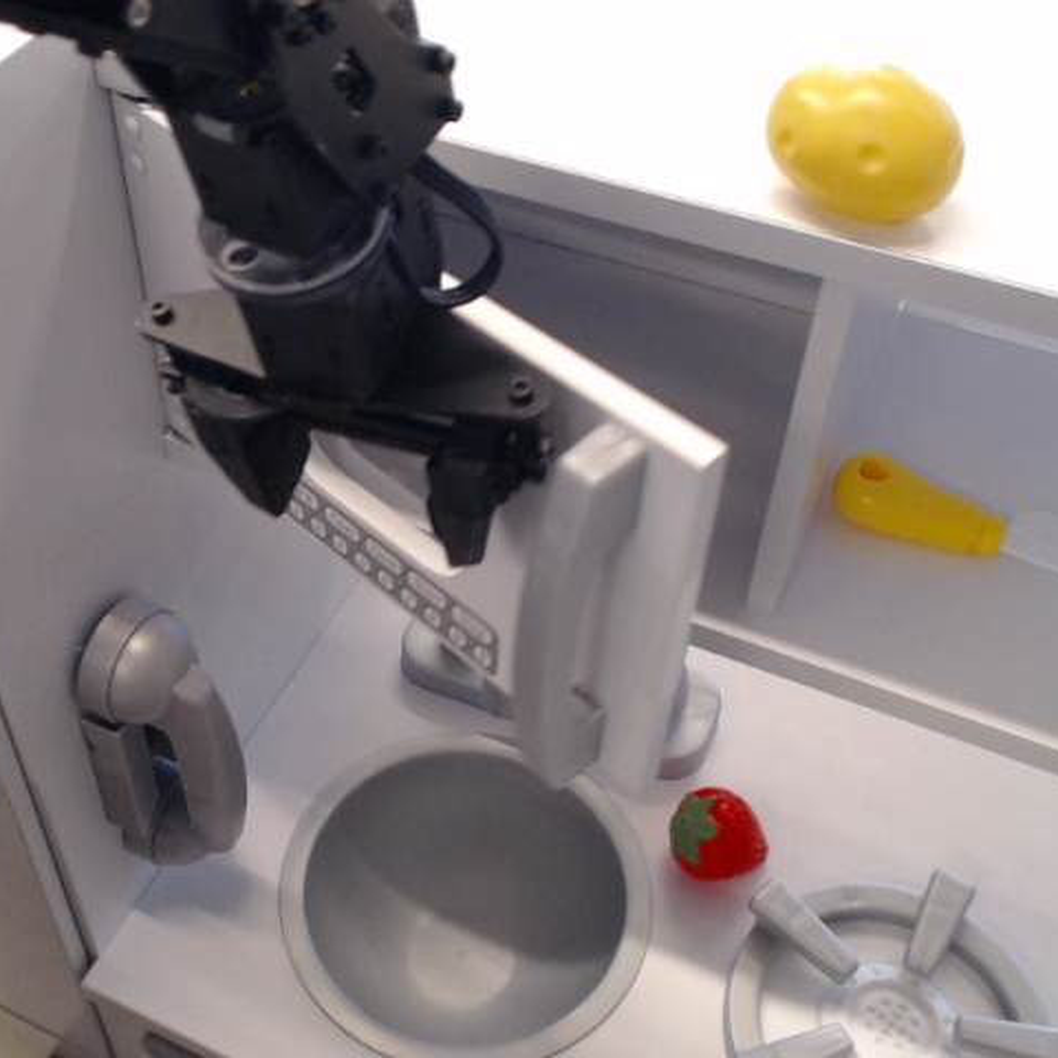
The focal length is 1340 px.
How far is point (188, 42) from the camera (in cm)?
20.6
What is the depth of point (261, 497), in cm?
36.0
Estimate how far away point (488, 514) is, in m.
0.32
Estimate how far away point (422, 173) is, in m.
0.29
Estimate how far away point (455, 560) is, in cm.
34.7
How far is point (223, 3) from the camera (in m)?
0.21
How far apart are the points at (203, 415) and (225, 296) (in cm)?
3.0
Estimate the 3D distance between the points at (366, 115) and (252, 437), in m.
0.12
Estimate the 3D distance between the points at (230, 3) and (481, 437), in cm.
12.4
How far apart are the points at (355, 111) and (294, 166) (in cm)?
1.5
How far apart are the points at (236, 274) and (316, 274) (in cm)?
1.6
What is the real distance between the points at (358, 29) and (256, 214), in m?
0.04
